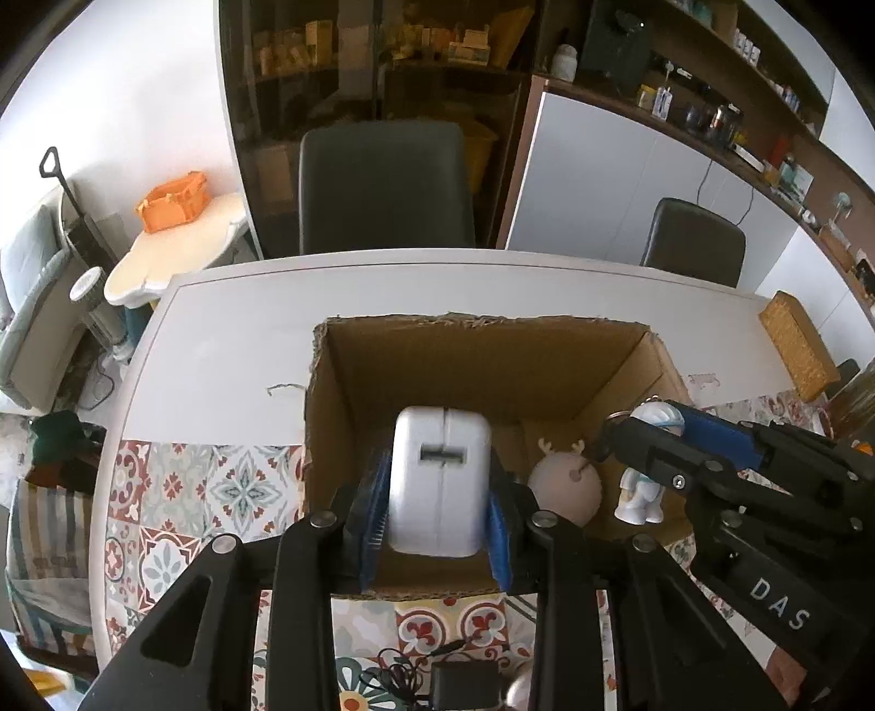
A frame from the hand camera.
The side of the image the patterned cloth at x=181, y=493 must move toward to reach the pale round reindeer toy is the right.
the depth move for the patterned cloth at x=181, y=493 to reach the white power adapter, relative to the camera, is closer
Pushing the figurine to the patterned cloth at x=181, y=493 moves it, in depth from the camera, farther
